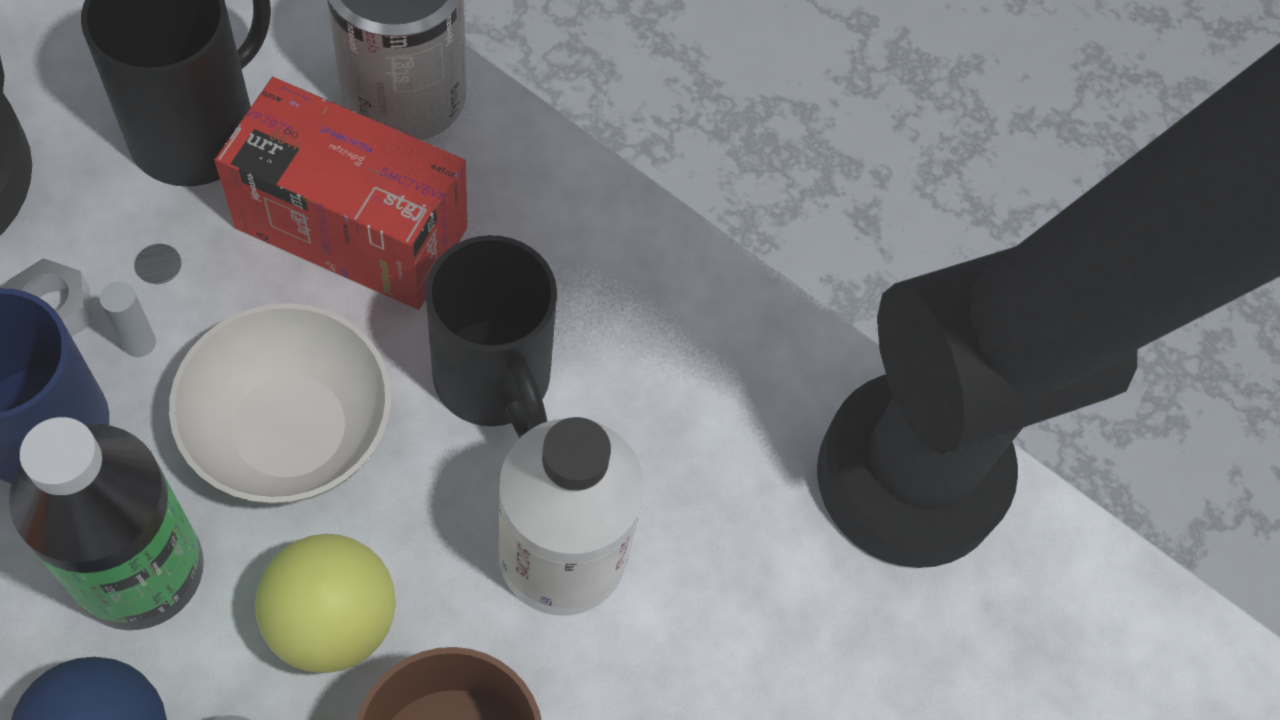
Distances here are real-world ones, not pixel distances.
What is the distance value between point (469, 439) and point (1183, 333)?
1223 mm

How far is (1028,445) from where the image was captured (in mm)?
1714

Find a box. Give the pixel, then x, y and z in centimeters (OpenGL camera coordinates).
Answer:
(343, 191), at (-15.6, 8.8, -79.5)

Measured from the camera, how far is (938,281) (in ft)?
2.144

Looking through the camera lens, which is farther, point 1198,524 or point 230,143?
point 1198,524

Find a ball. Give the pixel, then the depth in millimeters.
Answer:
(325,603), 708 millimeters

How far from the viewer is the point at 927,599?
805mm

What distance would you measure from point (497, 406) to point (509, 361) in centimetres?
5.4

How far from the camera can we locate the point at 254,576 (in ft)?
2.552

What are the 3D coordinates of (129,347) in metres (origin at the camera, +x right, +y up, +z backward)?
(-0.274, 0.007, -0.814)

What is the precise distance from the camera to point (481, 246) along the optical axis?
2.528 ft

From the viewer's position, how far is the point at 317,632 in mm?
709

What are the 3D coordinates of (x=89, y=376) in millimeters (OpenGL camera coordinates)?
(-279, -8, -769)

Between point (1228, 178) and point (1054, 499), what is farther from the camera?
point (1054, 499)

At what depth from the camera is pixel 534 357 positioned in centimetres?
76.7

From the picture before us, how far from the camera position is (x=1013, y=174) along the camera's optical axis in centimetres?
187.1

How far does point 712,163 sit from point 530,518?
47.23 inches

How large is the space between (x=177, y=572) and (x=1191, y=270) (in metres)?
0.488

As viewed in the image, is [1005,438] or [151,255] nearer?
[1005,438]
